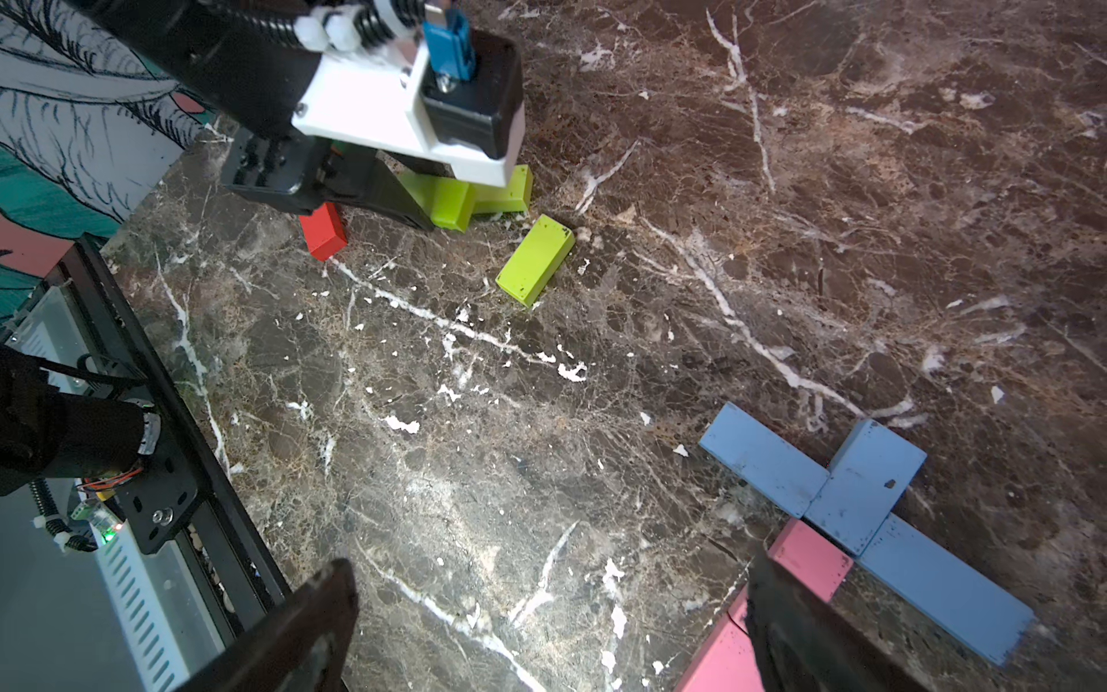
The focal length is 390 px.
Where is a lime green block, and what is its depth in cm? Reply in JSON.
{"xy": [548, 243], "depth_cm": 28.5}
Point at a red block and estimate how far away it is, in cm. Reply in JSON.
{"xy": [324, 232], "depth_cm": 35.2}
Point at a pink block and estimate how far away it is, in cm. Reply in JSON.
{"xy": [724, 666], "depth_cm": 19.7}
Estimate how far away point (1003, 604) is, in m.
0.175
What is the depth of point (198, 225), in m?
0.429
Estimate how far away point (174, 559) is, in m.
0.320
